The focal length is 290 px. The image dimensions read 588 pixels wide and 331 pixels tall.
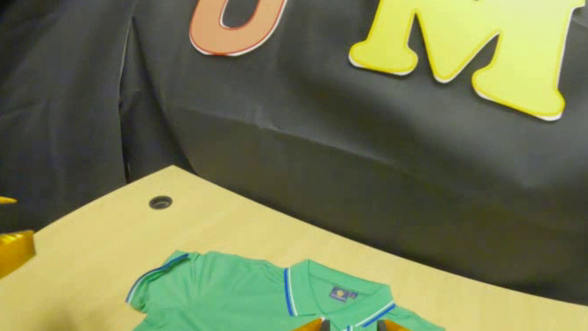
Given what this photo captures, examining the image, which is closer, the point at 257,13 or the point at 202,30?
the point at 257,13

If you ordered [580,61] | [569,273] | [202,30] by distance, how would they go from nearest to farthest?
[580,61], [569,273], [202,30]

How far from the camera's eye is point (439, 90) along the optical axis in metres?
0.394

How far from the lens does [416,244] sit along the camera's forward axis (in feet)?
1.601

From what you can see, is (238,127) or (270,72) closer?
(270,72)

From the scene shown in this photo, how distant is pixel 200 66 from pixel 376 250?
1.929ft

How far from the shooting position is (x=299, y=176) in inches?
22.62

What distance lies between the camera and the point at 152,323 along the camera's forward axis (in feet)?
0.994

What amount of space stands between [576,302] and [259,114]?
2.784 feet

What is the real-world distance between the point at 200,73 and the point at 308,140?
31.2cm

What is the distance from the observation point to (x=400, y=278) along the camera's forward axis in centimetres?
43.7

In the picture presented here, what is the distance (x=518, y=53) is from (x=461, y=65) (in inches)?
3.98

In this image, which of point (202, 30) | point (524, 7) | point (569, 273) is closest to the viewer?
point (524, 7)

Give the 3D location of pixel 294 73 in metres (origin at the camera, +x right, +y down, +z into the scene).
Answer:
(-0.007, -0.196, 0.516)

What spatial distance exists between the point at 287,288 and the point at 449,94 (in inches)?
16.80

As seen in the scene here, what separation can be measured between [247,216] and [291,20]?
1.491 feet

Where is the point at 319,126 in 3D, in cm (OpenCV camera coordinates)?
(4.5, -8.2, 51.8)

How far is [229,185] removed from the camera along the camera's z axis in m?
0.680

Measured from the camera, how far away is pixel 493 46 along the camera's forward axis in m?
0.325

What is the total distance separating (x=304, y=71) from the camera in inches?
19.87

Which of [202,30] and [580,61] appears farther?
[202,30]

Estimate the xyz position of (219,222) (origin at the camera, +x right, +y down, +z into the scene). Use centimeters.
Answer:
(-15.6, 12.6, 55.8)

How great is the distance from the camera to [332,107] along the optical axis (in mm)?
497
